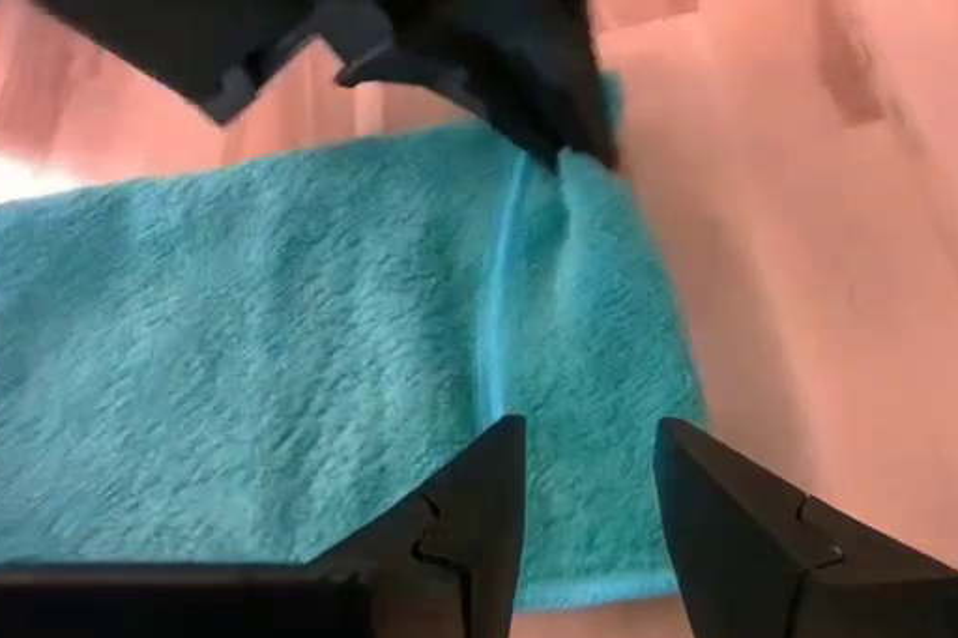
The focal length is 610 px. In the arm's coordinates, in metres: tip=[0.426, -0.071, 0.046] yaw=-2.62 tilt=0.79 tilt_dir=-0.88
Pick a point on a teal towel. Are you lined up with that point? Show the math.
Teal towel: at (270, 324)
Spot straight below the gripper: (619, 492)
Offset right in the image: about -0.102 m
Offset up in the image: about 0.052 m
Image right, in the arm's axes = (cos(yaw), sin(yaw)) = (cos(-2.62), sin(-2.62)) = (-0.867, -0.498)
Image up, in the arm's axes = (-sin(yaw), cos(yaw)) = (0.498, -0.867)
Move = offset right * image right + offset up * image up = -0.102 * (-0.867, -0.498) + 0.052 * (0.498, -0.867) = (0.114, 0.006) m
Goal = tip + move = (0.426, -0.071) + (0.114, 0.006) = (0.540, -0.065) m
Distance to move = sqrt(0.114^2 + 0.006^2) = 0.114 m
Lined up (within 0.02 m)? 0.114 >= 0.02, so no
